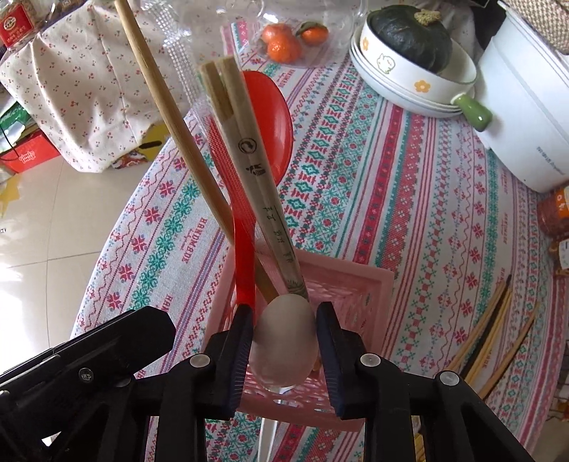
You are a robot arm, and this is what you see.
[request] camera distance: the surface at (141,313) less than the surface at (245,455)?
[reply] yes
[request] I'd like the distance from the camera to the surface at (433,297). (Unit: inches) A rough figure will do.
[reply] Looks like 8 inches.
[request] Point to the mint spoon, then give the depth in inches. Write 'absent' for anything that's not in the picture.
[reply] absent
